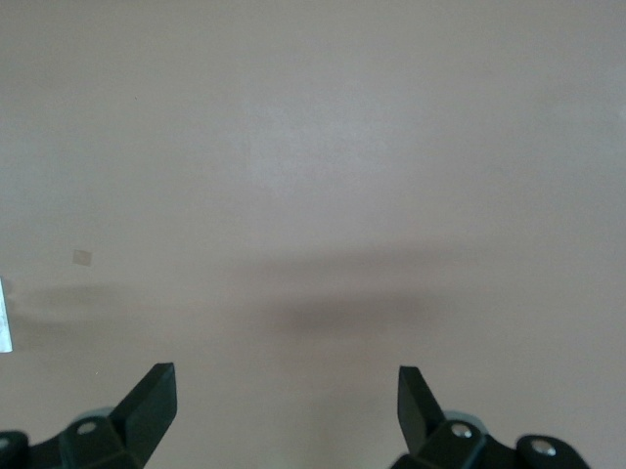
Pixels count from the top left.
<question>What's the camera depth reading for pixel (x=311, y=116)?
(a) 557 millimeters
(b) 1198 millimeters
(c) 2575 millimeters
(d) 5538 millimeters</question>
<answer>a</answer>
<question>How far back from the lens is pixel (x=312, y=88)?
(a) 552 millimeters
(b) 864 millimeters
(c) 1351 millimeters
(d) 353 millimeters</question>
<answer>a</answer>
<question>distance camera pixel (x=86, y=85)
(a) 561 millimeters
(b) 277 millimeters</question>
<answer>a</answer>
<question>Give me the depth of pixel (x=99, y=338).
(a) 605 millimeters
(b) 941 millimeters</question>
<answer>a</answer>
<question>dist pixel (x=99, y=338) to pixel (x=286, y=166)?
(a) 855 millimeters
(b) 409 millimeters
(c) 591 millimeters</question>
<answer>b</answer>
<question>Give me the depth of pixel (x=198, y=32).
(a) 371 millimeters
(b) 548 millimeters</question>
<answer>b</answer>
<question>Estimate how far from the lens pixel (x=286, y=166) is.
(a) 361 millimeters
(b) 567 millimeters</question>
<answer>b</answer>
